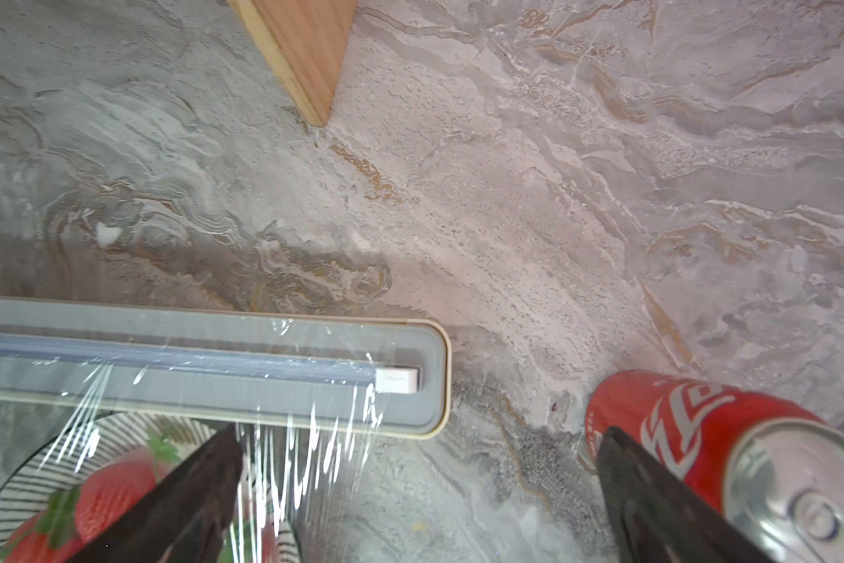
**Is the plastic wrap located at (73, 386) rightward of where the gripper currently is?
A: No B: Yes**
A

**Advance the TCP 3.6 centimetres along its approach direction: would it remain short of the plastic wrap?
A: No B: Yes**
B

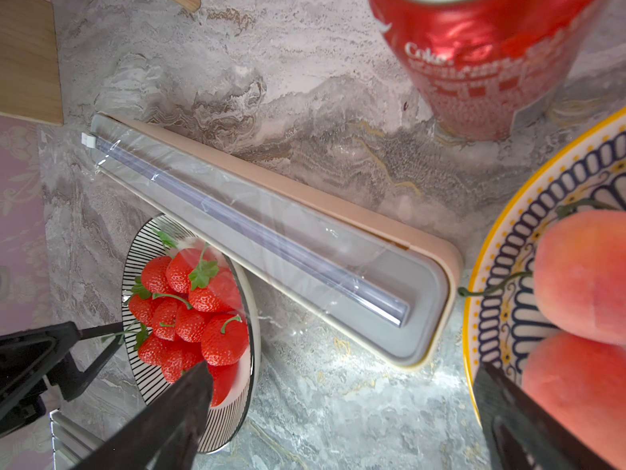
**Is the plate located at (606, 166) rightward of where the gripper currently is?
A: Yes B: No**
A

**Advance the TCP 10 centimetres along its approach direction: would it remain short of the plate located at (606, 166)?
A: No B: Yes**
A

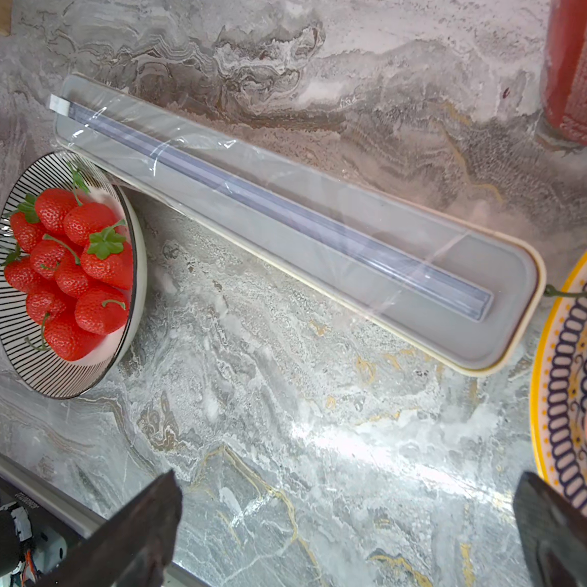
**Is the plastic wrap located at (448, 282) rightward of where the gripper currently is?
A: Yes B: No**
A

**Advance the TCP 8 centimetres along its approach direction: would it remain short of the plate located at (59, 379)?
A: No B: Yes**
B

